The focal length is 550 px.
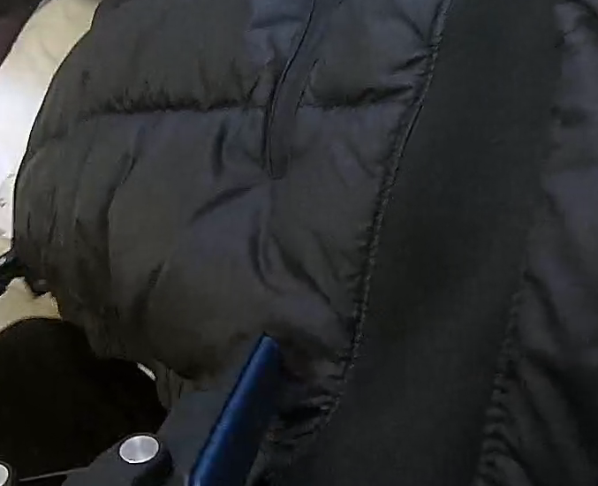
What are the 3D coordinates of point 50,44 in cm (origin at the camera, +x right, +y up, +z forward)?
(-35.4, 25.8, 66.1)

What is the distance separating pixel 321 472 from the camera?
120mm

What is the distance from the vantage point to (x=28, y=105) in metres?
0.618

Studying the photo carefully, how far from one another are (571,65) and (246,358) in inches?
3.57

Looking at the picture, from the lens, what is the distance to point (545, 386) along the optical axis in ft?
0.280

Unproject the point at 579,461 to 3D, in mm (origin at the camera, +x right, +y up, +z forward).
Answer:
(47, -40, 81)

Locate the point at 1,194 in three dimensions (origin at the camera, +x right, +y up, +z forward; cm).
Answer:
(-36.2, 4.9, 58.3)

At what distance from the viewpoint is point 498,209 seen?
0.333 feet

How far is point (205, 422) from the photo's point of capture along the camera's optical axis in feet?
0.303

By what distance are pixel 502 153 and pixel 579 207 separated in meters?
0.022

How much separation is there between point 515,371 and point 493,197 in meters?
0.035

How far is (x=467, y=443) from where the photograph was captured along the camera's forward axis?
3.66 inches

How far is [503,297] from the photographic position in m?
0.096

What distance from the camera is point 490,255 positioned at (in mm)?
101

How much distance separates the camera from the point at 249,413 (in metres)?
0.103
